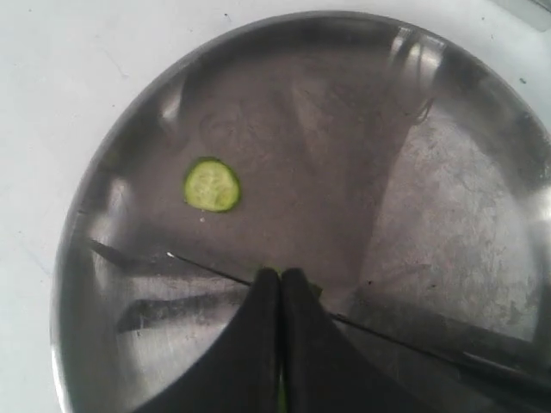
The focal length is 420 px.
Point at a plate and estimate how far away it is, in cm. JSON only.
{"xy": [413, 172], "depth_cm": 22.9}
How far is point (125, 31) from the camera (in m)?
0.210
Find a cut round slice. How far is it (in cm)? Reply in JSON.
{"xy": [213, 184], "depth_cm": 19.6}
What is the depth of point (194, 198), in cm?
19.6
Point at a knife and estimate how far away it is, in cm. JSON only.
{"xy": [387, 336], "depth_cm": 21.1}
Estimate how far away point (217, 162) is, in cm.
20.0
